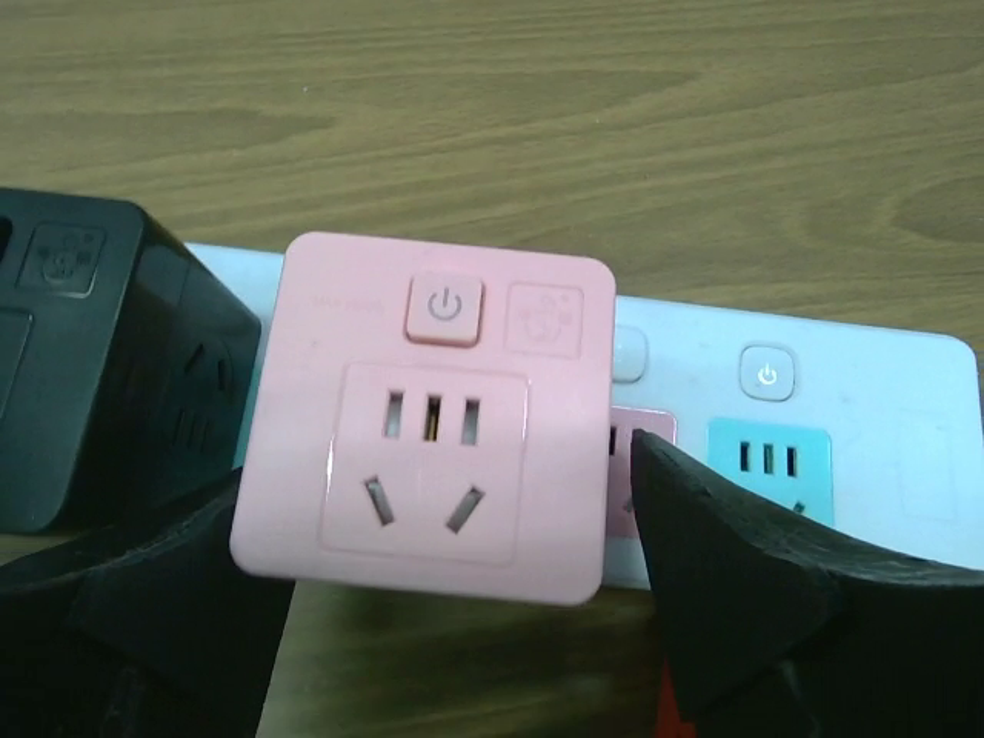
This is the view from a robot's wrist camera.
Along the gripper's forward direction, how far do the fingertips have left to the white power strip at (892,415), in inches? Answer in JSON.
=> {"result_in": 0.6}
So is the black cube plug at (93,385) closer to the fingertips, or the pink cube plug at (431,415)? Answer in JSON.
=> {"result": "pink cube plug"}
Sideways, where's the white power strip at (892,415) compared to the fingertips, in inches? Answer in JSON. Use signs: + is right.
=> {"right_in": 4.5}
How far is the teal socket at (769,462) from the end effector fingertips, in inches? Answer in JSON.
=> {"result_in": 3.1}
